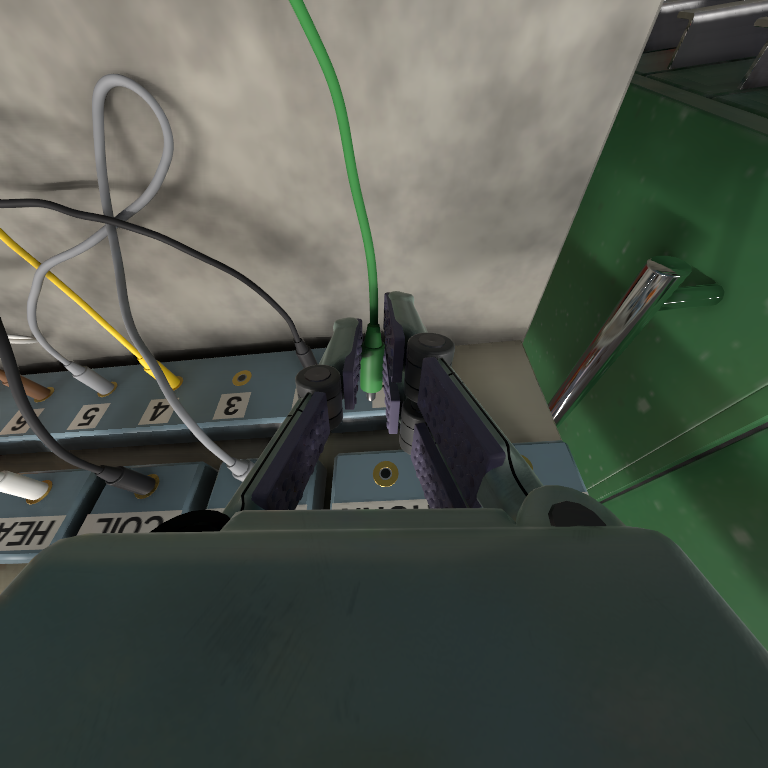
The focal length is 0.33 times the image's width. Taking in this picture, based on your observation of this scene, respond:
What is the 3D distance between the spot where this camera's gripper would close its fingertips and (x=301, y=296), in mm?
134

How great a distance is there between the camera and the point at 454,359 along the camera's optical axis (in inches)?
10.69

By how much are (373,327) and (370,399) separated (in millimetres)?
43

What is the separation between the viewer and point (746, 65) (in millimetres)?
258

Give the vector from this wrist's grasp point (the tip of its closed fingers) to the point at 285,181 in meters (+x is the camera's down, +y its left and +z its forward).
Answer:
(-0.104, 0.053, 0.038)

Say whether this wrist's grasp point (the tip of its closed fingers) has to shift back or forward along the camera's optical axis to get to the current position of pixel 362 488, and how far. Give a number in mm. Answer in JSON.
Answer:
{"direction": "forward", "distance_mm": 52}

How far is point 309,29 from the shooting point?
0.308 ft

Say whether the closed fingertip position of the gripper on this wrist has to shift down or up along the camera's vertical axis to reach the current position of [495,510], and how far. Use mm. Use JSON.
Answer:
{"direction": "down", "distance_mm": 35}

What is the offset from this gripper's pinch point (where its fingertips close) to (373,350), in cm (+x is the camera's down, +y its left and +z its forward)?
(-0.1, 0.0, 0.7)

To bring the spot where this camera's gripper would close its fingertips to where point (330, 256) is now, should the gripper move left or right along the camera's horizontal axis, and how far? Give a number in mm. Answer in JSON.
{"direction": "left", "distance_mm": 34}

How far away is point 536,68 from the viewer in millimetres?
132

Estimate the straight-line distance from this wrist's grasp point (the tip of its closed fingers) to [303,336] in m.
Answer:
0.161

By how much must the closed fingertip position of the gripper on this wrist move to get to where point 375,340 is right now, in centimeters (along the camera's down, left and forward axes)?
(-0.6, -0.1, 0.6)

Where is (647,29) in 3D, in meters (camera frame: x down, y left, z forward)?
(-0.154, -0.114, 0.123)

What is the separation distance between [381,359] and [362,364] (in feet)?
0.033

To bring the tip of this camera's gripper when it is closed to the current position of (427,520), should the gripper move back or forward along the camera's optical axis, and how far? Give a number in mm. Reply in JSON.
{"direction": "back", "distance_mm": 86}

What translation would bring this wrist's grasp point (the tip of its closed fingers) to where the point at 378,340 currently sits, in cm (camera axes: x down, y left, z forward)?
(-0.6, -0.2, 0.7)

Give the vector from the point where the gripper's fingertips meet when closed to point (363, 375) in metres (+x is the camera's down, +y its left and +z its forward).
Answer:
(0.010, 0.005, 0.017)

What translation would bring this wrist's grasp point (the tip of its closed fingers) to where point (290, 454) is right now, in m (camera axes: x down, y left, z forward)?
(0.032, 0.017, -0.061)
